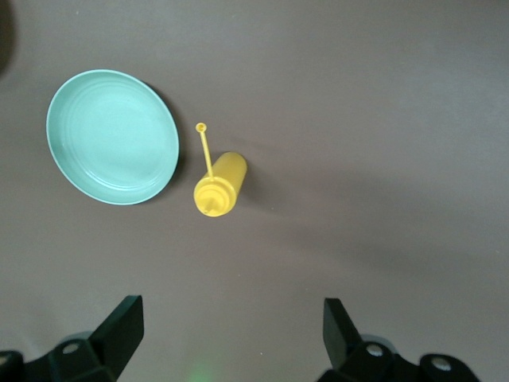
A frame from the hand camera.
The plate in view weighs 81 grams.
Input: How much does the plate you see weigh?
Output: The plate weighs 81 grams.
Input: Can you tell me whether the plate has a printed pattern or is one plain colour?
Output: One plain colour
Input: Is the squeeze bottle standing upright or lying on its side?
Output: Lying on its side
Input: The yellow squeeze bottle located at (219, 185) and the mint-green plate located at (111, 138), which one is more close to the robot fingers? Answer in a sentence.
Output: It's the yellow squeeze bottle that's closer.
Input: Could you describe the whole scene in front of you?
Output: A round mint-green plate and a yellow squeeze bottle rest on a plain grey surface, with the bottle to the right of the plate. Two black gripper fingers reach in from the bottom edge, and soft shadows fall across the surface.
